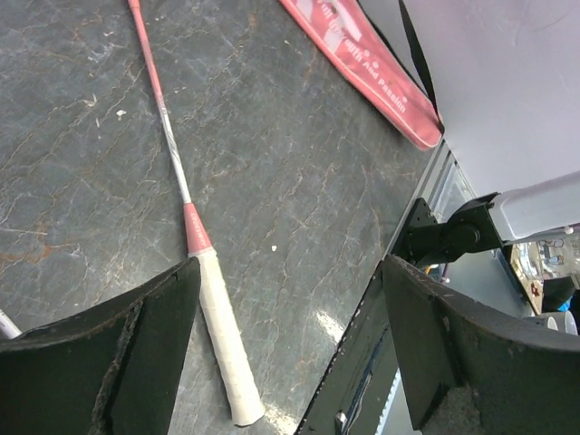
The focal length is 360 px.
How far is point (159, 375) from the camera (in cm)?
10.4
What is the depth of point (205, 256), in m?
0.32
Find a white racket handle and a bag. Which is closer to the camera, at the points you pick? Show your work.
White racket handle: at (246, 405), depth ~ 31.6 cm
Bag: at (337, 24), depth ~ 55.6 cm
Comparison: 31.6 < 55.6
Answer: white racket handle
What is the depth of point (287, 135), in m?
0.45
